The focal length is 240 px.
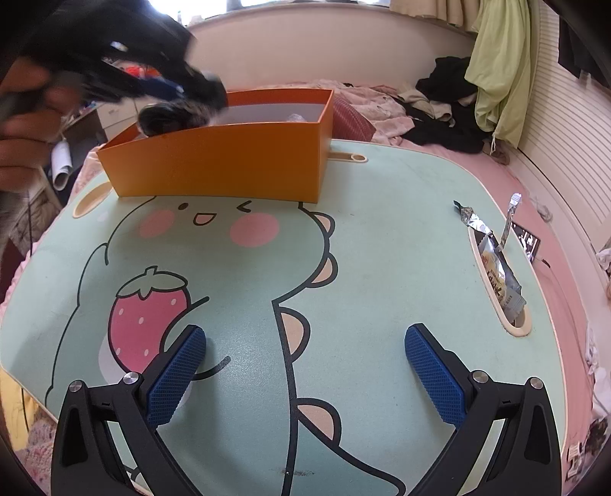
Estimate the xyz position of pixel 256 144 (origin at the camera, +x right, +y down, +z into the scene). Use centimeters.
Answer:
(-3.5, -8.4, 15.3)

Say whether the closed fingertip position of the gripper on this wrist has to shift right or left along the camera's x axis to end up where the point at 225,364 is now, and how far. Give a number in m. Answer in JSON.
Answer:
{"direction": "left", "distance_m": 0.041}

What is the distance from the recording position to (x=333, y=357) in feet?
0.35

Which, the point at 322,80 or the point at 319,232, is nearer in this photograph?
the point at 319,232

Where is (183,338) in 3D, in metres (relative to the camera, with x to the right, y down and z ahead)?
(-0.055, 0.035, 0.091)

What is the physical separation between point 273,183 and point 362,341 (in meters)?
0.13

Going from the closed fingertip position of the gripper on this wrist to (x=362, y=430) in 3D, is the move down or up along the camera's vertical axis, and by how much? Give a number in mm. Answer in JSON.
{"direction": "down", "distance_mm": 41}

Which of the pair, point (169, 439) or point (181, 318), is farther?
point (181, 318)

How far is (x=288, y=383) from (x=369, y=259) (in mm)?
89

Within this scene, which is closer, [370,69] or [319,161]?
[319,161]

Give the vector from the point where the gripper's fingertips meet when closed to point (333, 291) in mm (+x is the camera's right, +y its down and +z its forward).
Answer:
(15, -19, 2)

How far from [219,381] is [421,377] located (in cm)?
9.5

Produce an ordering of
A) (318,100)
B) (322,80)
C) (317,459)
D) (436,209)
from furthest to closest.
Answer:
1. (322,80)
2. (318,100)
3. (436,209)
4. (317,459)

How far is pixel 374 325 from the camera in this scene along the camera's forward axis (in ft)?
0.39

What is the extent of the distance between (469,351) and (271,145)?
185mm

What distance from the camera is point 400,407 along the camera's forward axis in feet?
0.29

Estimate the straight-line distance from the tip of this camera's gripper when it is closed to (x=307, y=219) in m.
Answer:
0.08

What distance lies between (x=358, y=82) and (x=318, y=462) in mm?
1485

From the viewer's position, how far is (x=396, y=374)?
10.0cm

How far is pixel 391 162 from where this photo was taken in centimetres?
22.8

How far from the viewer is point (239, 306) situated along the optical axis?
0.13 meters

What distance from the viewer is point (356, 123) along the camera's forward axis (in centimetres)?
29.6

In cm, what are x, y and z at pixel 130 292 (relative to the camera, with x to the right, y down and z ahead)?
(-12.4, 2.3, 13.2)

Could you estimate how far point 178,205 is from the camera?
0.624ft

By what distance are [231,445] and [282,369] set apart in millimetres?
47

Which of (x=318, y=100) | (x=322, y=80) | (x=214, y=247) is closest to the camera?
(x=214, y=247)

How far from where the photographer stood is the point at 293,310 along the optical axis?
0.12 meters
